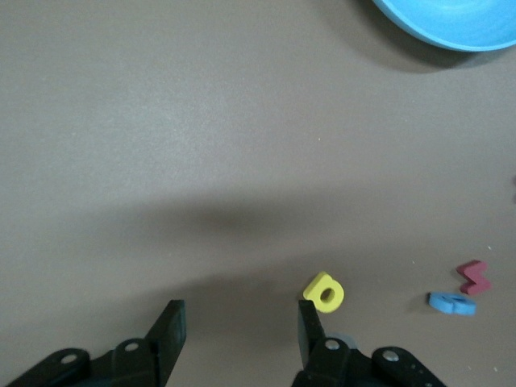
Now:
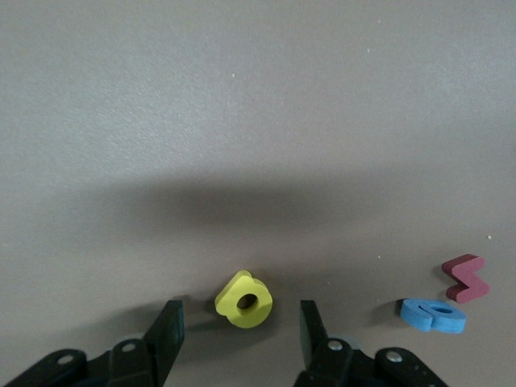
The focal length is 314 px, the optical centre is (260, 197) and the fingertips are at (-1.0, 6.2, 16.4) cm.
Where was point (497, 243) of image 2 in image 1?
[495, 252]
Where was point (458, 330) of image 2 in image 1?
[471, 313]
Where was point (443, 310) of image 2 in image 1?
[459, 299]
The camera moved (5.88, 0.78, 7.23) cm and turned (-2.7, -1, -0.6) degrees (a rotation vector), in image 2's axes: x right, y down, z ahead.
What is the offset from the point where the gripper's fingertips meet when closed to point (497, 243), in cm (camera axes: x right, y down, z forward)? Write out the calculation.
Same point in image 1: (495, 252)
Lens distortion: small
Without the rotation = (495, 252) rotated by (2.7, 1, 0.6) degrees = (501, 240)
Parallax in x = 501 - 497 = 4 px, too small to triangulate
Estimated depth ~ 18.9 cm
Right of the camera = (x - centre x) * depth / focal length = (497 - 260) * 18.9 / 314 = 14.3 cm
Down from the camera = (y - centre y) * depth / focal length = (243 - 197) * 18.9 / 314 = 2.8 cm
Offset = (right, down, depth) - fingertips = (14.3, 2.8, 18.9) - (-1.0, 6.2, 16.4) = (15.3, -3.4, 2.5) cm
Between the fingers? no
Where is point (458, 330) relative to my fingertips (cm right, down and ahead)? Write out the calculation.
Same point in image 1: (471, 313)
Lens distortion: small
Without the rotation = (471, 313) rotated by (2.7, 1, 0.6) degrees = (474, 300)
Parallax in y = 300 - 330 = -30 px
Pixels from centre = 300 - 197 = 103 px
Depth = (focal length * move down - pixels from centre * move ahead) / parallax = (314 * 0.78 - 103 * 7.23) / (-30) = (244.92 - 744.69) / (-30) = -499.77 / (-30) = 16.7 cm
Right of the camera ~ 10.7 cm
Down from the camera ~ 7.2 cm
Offset = (right, down, depth) - fingertips = (10.7, 7.2, 16.7) - (-1.0, 6.2, 16.4) = (11.7, 1.0, 0.3) cm
Between the fingers? no
